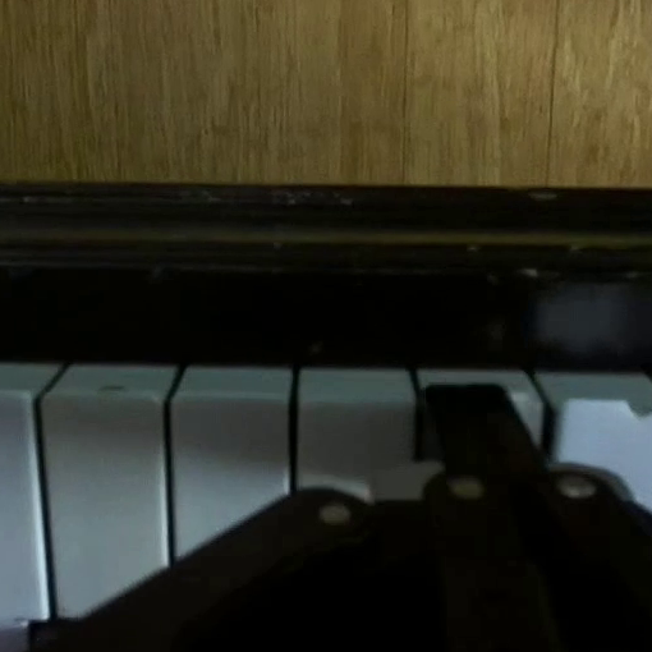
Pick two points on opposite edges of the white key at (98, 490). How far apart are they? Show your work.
Physical size ≈ 2.3 cm
Opposite edges: (46, 489), (166, 493)
Size in pixels = √((166 - 46)² + (493 - 489)²) = 120 px
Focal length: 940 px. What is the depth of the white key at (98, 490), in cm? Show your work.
Distance = focal length × physical size / size in pixels = 940 × 2.3 / 120 = 18.0 cm
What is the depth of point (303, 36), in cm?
86.9
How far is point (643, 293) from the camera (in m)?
0.18
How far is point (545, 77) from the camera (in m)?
0.87
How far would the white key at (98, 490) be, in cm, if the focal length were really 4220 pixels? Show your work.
Distance = focal length × physical size / size in pixels = 4220 × 2.3 / 120 = 80.9 cm
